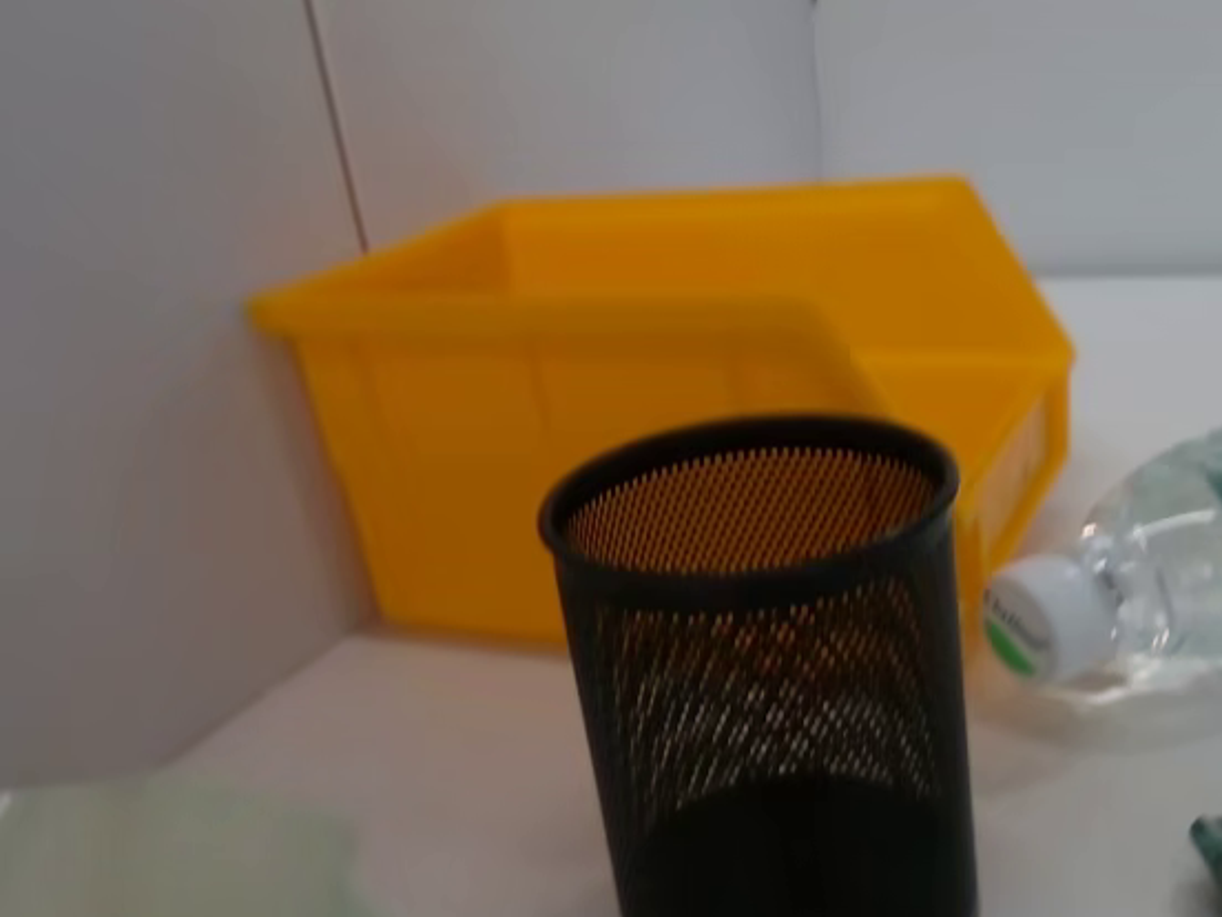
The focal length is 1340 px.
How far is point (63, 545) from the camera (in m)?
0.359
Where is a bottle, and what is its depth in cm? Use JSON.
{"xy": [1218, 554], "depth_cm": 34.4}
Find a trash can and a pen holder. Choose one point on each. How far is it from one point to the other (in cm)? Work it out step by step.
Trash can: pixel (798, 873), depth ≈ 26.2 cm
Pen holder: pixel (767, 718), depth ≈ 24.8 cm
Difference in the image plane ≈ 3.3 cm
Depth difference = 26.2 − 24.8 = 1.4 cm
Total distance = √(difference in the image plane² + depth difference²) = √(3.3² + 1.4²) = 3.6 cm
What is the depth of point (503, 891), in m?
0.324
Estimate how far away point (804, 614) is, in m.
0.235
